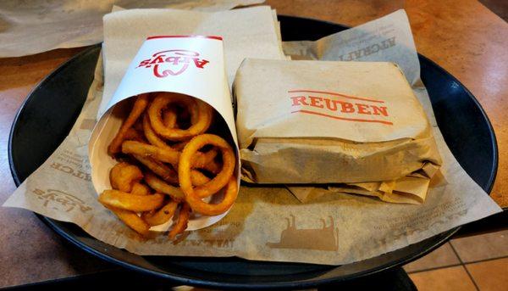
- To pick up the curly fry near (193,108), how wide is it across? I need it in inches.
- 1.7 in
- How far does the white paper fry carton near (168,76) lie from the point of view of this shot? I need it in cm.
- 36.3 cm
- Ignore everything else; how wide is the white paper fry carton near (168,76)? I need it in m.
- 0.091 m
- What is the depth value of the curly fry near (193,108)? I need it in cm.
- 37.4 cm
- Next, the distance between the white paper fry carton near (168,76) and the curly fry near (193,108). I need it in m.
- 0.028 m
